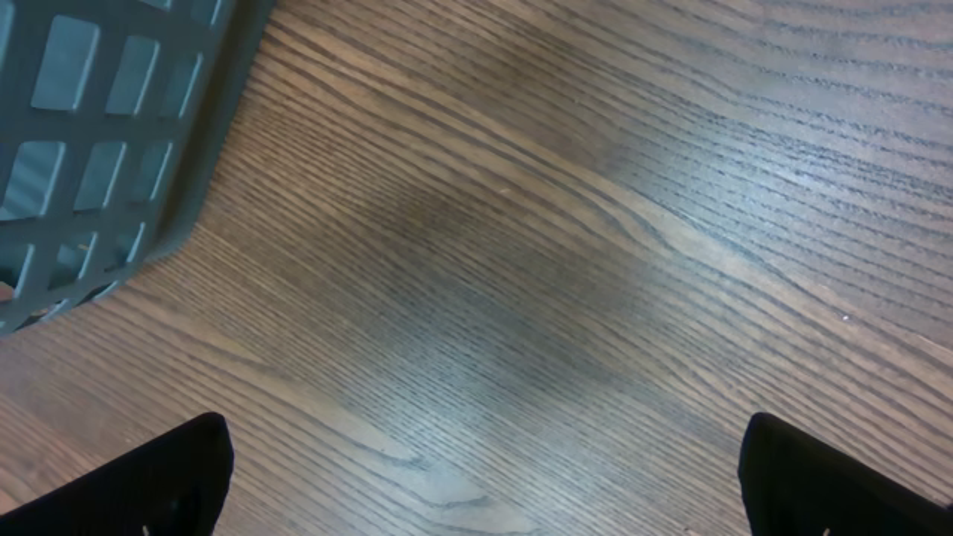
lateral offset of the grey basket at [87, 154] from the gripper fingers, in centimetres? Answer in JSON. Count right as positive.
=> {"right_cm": -12.8}
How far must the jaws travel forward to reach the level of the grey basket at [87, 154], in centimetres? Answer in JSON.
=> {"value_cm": 8.7}
